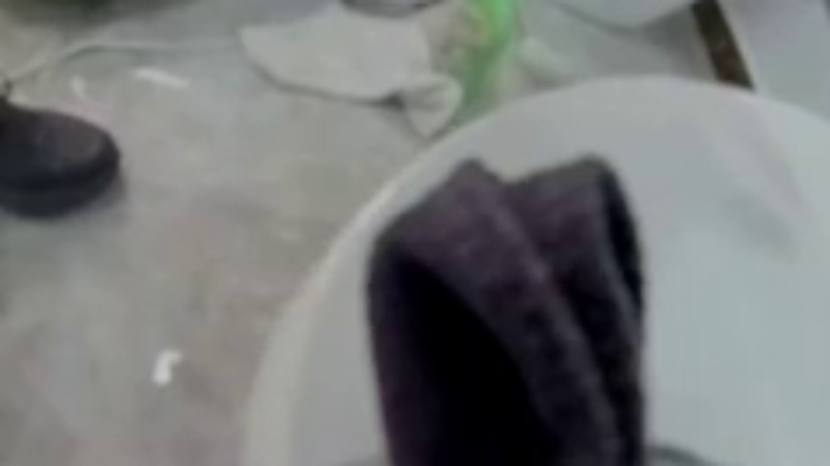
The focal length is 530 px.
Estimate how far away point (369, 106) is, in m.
0.702
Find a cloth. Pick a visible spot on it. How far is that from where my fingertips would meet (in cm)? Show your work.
Where the fingertips would meet: pixel (455, 453), depth ≈ 10.7 cm
Cloth: pixel (348, 54), depth ≈ 72.3 cm
Ahead = object depth - fingertip depth = 72.3 - 10.7 = 61.6 cm
Right of the fingertips ≈ -19.2 cm
Down from the fingertips ≈ -26.6 cm
Straight-line distance = √(ahead² + right² + down²) = √(61.6² + (-19.2)² + (-26.6)²) = 69.8 cm
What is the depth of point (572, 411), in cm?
6.6
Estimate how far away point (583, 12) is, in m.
1.036
